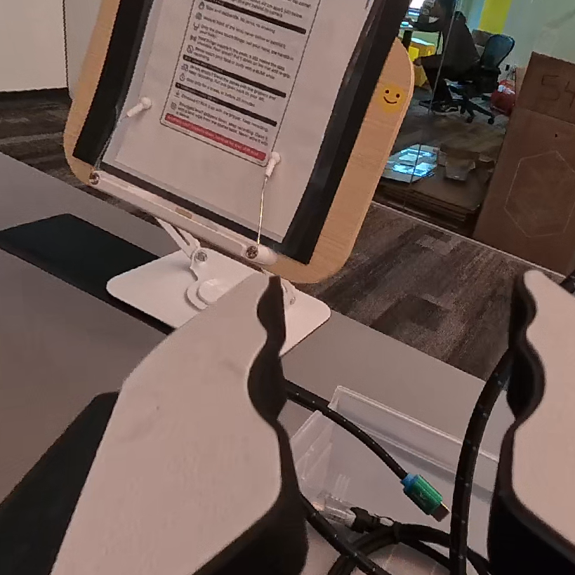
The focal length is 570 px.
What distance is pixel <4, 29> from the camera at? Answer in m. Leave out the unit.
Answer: 3.42
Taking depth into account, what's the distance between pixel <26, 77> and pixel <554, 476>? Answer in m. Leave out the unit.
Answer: 4.00
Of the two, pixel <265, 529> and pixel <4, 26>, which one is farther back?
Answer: pixel <4, 26>
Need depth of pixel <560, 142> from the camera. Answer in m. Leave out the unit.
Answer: 2.46
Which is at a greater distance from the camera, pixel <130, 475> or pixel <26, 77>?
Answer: pixel <26, 77>
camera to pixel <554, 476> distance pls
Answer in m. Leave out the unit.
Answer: 0.07
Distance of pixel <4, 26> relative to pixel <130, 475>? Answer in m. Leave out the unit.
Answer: 3.87
